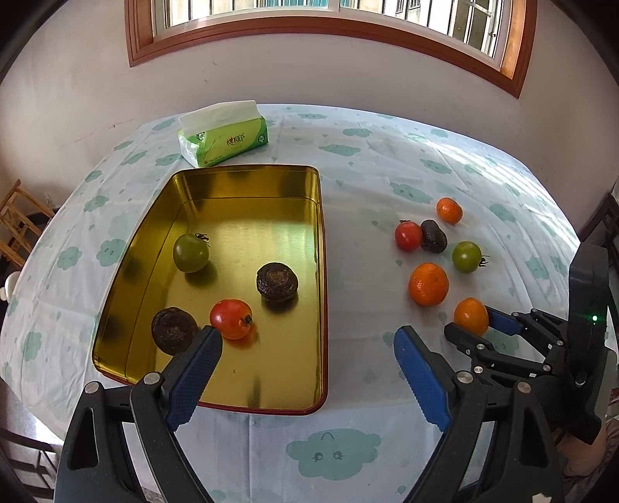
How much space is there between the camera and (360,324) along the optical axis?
199 millimetres

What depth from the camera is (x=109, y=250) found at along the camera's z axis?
0.231 meters

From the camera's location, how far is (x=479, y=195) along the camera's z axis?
33.6 centimetres

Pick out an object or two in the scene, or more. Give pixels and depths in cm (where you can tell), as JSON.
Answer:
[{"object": "green tissue pack", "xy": [223, 134], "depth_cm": 30.8}, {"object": "red tomato", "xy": [231, 318], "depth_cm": 16.7}, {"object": "gold-lined toffee tin", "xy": [317, 271]}, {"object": "green tomato", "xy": [190, 253], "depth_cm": 19.9}, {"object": "cloud-print cloth", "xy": [387, 170], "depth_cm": 34.5}]

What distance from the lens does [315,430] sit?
14.5 centimetres

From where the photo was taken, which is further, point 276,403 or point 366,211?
point 366,211

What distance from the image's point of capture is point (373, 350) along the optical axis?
0.185m

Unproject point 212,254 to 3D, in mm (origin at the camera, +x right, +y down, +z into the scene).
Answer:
(-99, -9, 234)

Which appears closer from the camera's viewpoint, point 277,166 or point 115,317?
point 115,317

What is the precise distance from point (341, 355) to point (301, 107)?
1.886 feet

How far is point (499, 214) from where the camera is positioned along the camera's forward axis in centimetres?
31.2

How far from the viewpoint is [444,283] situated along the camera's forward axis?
0.192 metres

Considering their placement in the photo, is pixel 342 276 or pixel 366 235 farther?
pixel 366 235

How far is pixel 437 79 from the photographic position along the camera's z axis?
22.01 inches

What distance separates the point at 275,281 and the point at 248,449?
0.451 ft

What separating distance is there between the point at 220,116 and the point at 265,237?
224 millimetres

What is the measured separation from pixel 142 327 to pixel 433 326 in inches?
10.81

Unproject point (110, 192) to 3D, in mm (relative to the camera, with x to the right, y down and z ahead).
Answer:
(-355, -126, 304)
